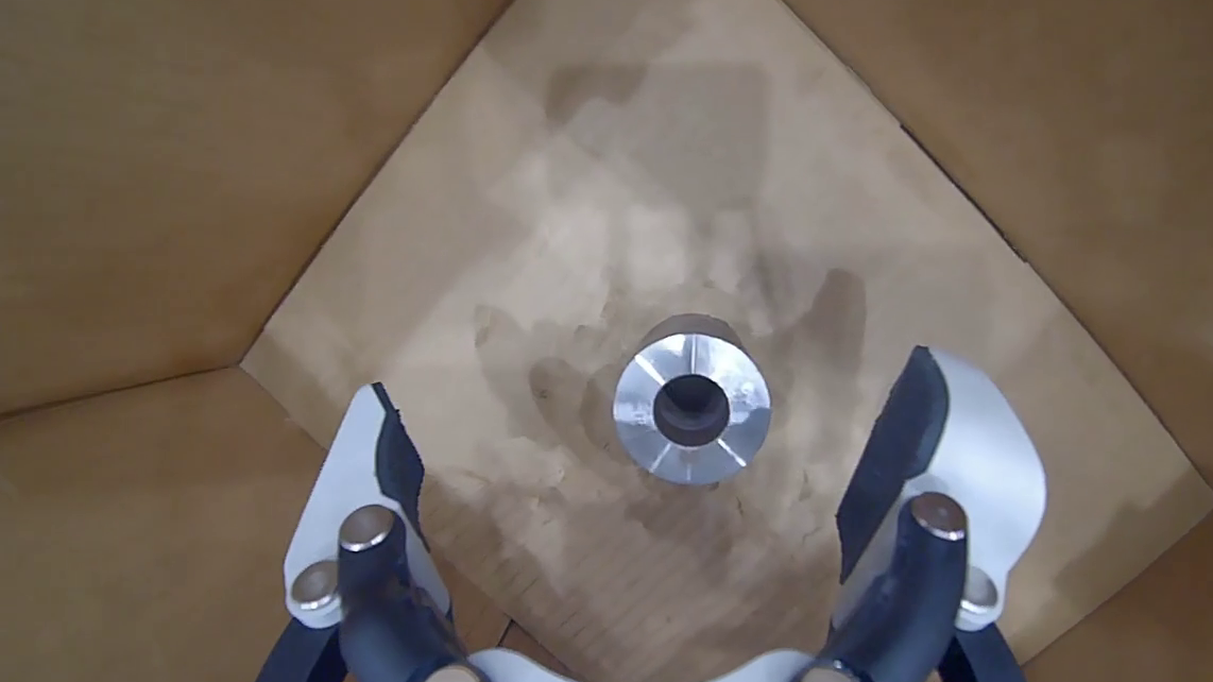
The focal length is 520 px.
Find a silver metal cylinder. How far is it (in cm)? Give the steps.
Pixel: (692, 401)
Edge pixels: (645, 338), (734, 472)
Apparent size = √((734 - 645)² + (472 - 338)²) = 161 px
Real size ≈ 4.1 cm
Distance = focal length · real size / apparent size = 520 · 4.1 / 161 = 13.2 cm
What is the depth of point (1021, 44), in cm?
9.3
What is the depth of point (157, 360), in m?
0.15
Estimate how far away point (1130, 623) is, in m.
0.17
